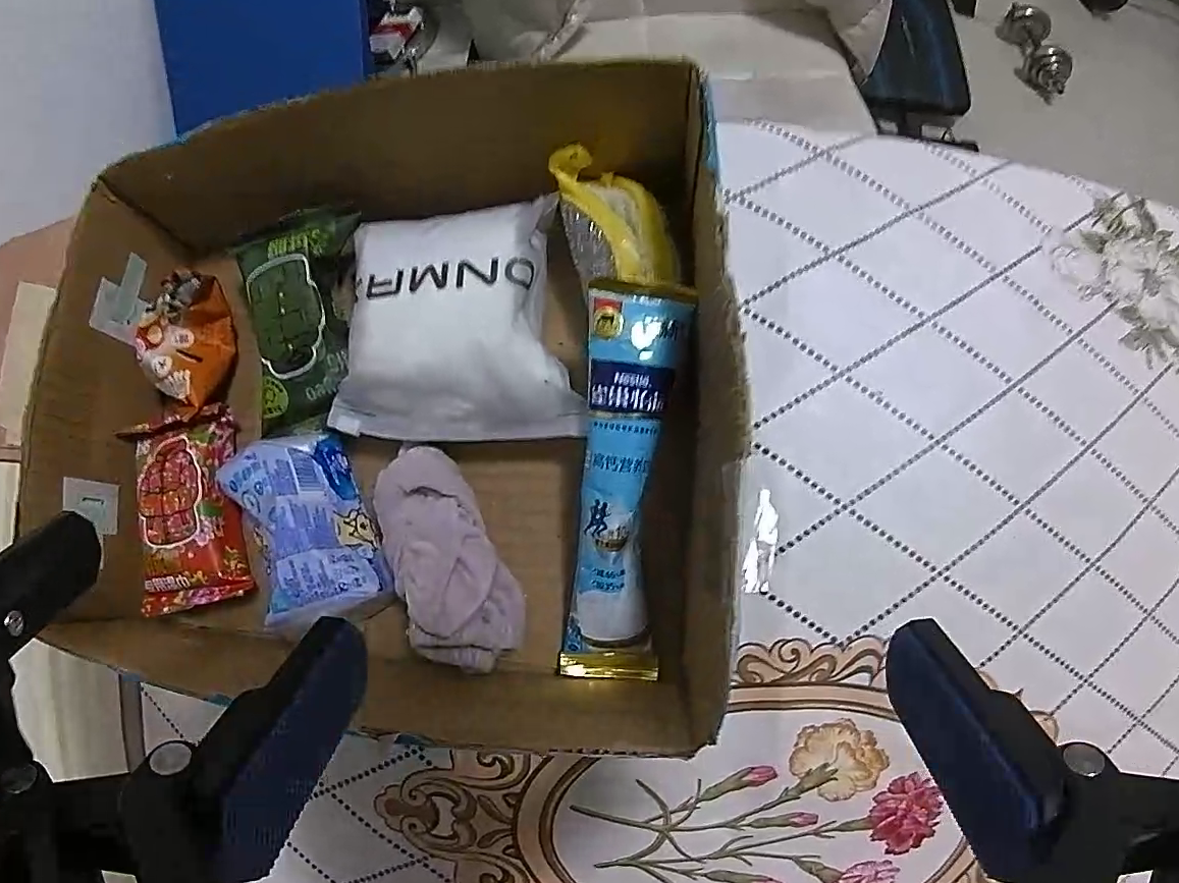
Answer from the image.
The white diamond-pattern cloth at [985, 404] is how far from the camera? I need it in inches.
11.8 in
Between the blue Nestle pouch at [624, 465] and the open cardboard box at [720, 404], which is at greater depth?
the blue Nestle pouch
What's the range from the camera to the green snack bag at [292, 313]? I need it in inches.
10.7 in
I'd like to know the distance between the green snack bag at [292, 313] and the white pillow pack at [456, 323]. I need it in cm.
9.5 cm
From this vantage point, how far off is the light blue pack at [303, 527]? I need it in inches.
10.1 in
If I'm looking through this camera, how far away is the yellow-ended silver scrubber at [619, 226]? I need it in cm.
25.9 cm
